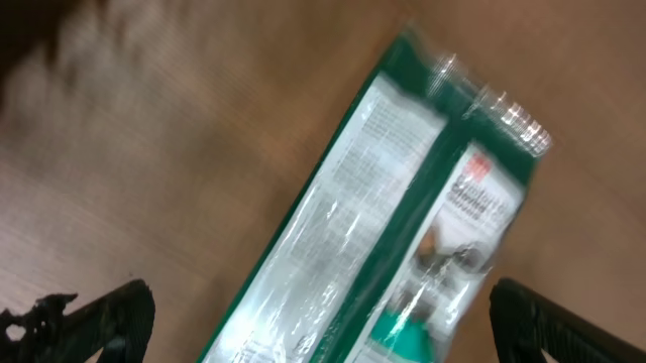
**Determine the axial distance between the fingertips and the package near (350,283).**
0.067 meters

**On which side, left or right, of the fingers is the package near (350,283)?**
Right

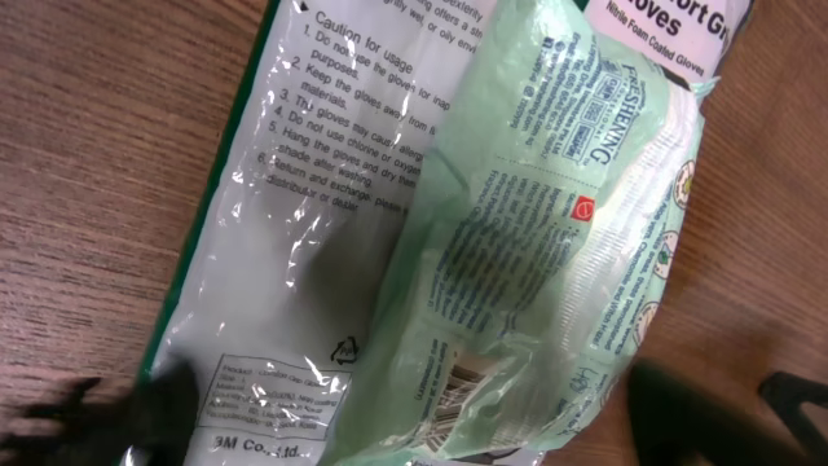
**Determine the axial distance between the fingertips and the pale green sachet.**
0.009 meters

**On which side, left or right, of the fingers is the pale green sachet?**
Right

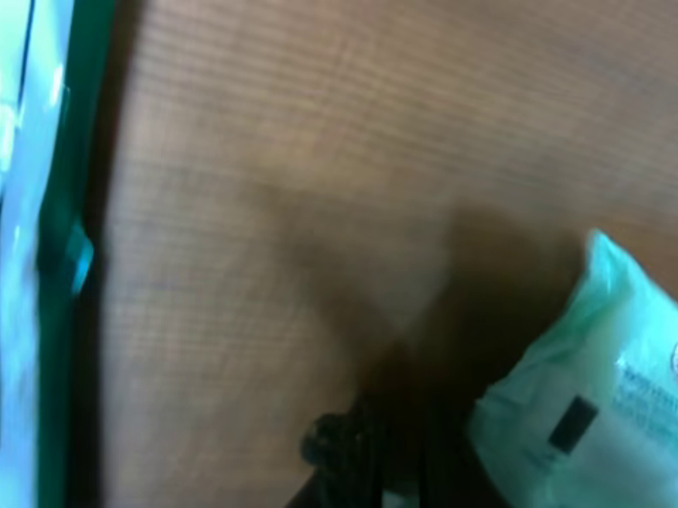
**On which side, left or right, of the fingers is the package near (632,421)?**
Right

